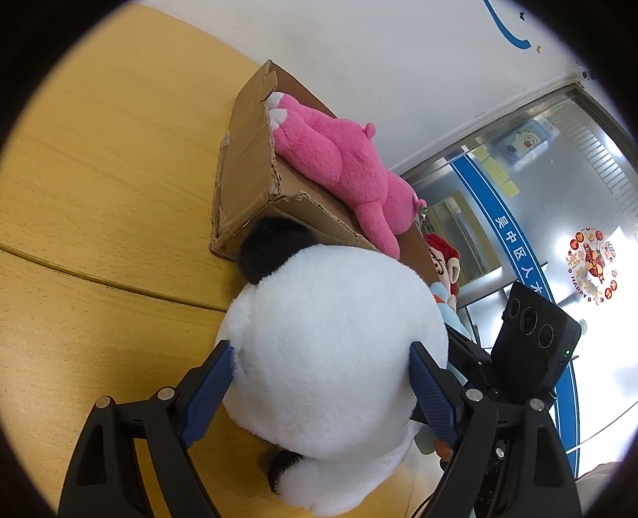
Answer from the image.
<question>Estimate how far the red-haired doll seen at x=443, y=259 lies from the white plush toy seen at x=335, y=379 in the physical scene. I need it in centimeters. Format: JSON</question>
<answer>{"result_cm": 79.2}</answer>
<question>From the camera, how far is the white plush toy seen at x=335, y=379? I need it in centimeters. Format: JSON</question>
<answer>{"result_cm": 10.0}</answer>
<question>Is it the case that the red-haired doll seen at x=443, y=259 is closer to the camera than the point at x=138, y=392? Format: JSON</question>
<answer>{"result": false}</answer>
